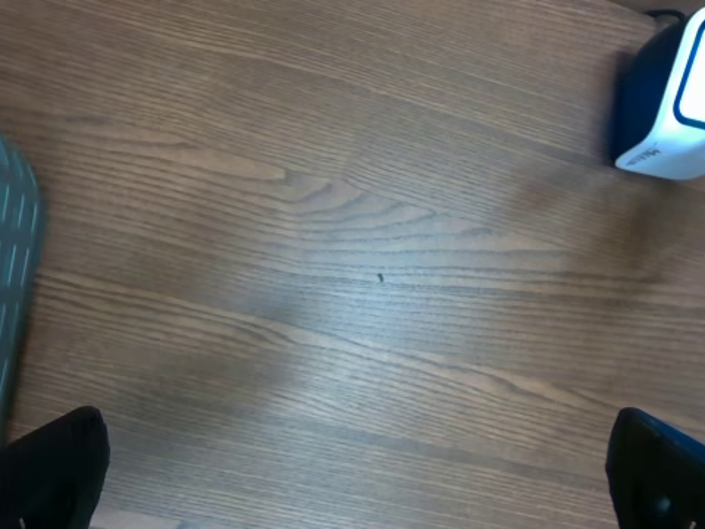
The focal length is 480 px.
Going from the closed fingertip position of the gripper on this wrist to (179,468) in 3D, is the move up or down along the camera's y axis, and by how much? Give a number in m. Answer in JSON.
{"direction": "down", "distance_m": 0.120}

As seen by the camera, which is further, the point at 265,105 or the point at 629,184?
the point at 629,184

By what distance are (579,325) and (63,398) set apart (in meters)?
0.427

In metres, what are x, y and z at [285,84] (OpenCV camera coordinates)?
(-0.056, -0.150, 0.399)

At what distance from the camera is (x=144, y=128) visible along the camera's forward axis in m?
0.375

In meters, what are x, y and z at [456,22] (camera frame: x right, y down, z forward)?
(0.094, -0.220, 0.432)

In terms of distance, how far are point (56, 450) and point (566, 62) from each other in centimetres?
50.1

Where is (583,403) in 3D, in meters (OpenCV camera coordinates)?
(0.206, 0.124, 0.422)

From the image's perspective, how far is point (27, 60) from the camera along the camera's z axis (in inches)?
14.30

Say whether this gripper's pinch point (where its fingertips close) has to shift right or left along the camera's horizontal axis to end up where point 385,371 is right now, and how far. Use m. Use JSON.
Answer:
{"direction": "right", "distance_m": 0.028}

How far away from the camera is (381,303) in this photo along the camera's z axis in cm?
39.6

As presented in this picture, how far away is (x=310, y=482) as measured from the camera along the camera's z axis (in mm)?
374

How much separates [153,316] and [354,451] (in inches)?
7.49

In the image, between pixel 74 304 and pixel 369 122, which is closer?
pixel 74 304

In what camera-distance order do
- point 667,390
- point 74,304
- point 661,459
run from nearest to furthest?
point 661,459, point 74,304, point 667,390

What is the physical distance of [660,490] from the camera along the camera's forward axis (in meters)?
0.078

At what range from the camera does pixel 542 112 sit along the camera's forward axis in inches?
17.34

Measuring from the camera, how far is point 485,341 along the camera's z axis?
41.0cm

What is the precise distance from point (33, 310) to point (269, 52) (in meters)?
0.274

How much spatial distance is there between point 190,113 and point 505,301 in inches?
12.12

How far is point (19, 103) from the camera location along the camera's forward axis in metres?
0.360

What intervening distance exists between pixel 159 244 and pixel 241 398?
136 millimetres

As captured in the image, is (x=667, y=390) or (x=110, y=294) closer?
(x=110, y=294)

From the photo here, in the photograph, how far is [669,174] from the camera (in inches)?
17.44

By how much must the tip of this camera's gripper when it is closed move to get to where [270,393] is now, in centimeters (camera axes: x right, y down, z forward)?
(-6.3, 6.7, 27.9)

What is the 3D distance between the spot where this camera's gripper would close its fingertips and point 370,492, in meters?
0.324

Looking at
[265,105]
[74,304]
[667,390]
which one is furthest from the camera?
[667,390]
